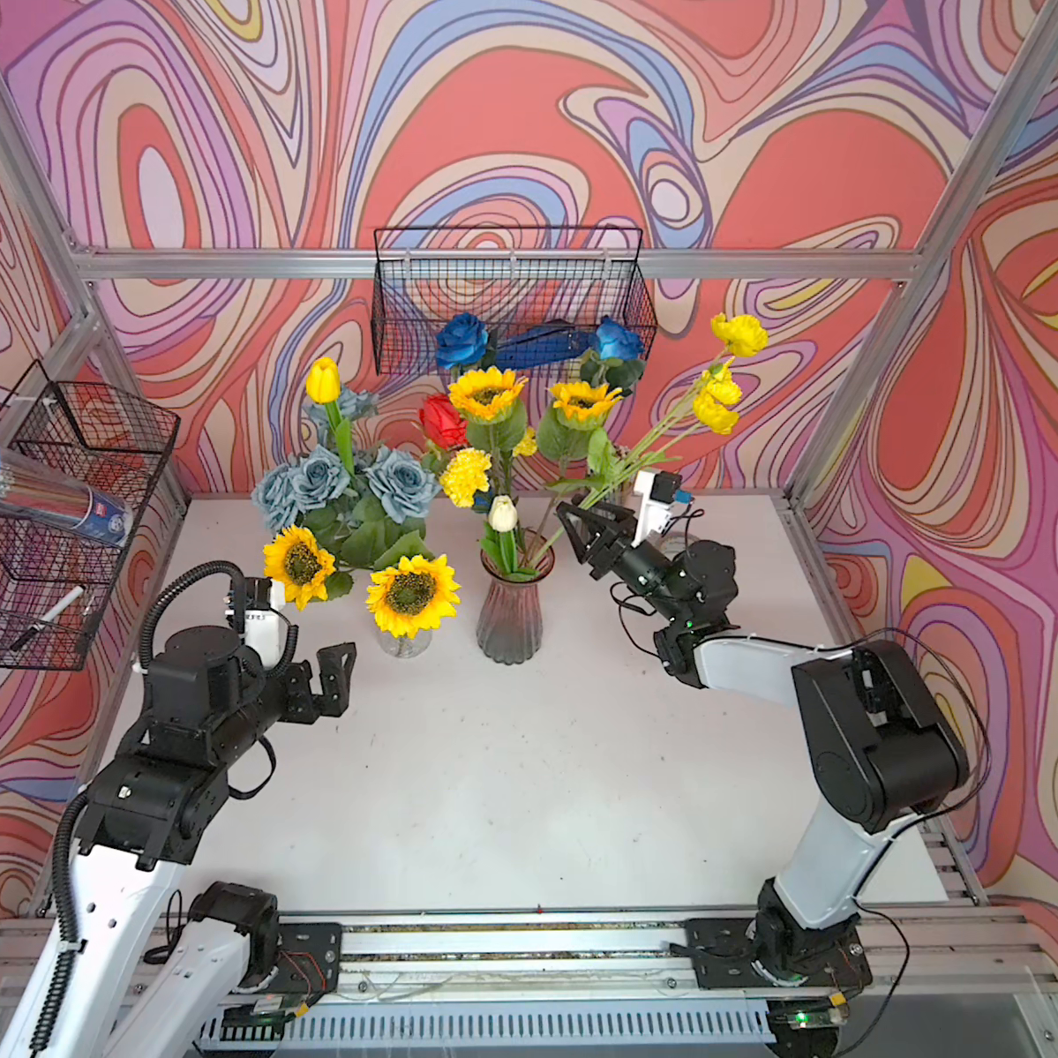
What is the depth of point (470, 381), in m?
0.737
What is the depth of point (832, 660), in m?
0.549
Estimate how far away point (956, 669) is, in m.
0.869
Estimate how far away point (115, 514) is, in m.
0.781
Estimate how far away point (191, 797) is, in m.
0.470
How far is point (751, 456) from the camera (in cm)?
121.1
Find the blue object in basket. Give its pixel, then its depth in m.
(537, 346), 0.920 m
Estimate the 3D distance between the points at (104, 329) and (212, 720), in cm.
74.0
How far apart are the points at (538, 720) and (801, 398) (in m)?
0.716
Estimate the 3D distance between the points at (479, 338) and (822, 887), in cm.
66.6
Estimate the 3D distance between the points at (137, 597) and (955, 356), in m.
1.282
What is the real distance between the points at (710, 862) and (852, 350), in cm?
81.4
